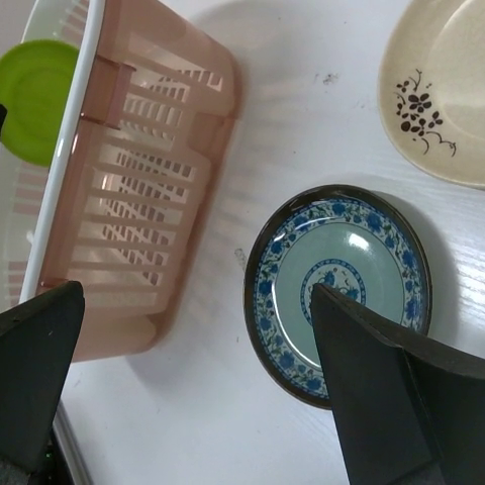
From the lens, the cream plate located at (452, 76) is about 23.3 centimetres away.
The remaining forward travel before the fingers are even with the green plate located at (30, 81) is 36.4 centimetres.
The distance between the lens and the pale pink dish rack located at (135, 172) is 33.9 centimetres.
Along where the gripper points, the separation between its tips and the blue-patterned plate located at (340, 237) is 10.1 centimetres.
